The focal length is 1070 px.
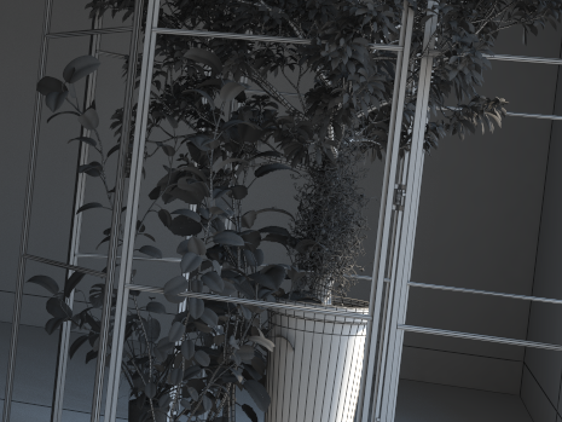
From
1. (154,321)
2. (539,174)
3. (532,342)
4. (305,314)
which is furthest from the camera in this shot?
(539,174)

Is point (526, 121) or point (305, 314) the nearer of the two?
point (305, 314)

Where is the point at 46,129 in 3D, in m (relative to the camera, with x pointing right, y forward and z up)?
(-2.39, 10.75, 0.83)

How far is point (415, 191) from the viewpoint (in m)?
4.48

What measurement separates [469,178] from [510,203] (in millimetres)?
437

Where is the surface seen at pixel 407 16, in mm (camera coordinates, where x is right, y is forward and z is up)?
(515, 4470, 797)

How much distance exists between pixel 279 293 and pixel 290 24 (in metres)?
1.28

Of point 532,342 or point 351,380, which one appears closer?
point 532,342

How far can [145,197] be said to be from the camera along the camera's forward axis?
10617 millimetres

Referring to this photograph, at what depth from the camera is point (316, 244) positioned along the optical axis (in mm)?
5358

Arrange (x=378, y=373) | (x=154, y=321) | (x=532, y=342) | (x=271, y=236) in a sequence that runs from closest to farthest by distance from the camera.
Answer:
1. (x=532, y=342)
2. (x=271, y=236)
3. (x=154, y=321)
4. (x=378, y=373)

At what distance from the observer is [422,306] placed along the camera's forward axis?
10.3 metres

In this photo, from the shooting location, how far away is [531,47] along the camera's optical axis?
33.3ft

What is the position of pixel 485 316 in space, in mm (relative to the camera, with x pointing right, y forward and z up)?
(1886, 10203, -979)

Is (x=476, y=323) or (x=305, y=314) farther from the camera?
(x=476, y=323)

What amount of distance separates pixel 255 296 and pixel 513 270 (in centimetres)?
558

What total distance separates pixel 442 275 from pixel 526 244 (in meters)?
0.80

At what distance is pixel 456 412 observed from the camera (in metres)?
8.87

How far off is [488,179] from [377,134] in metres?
4.58

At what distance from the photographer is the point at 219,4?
539 centimetres

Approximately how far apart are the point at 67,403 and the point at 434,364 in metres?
4.12

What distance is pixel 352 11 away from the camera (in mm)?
4359

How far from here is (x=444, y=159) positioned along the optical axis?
33.6 feet
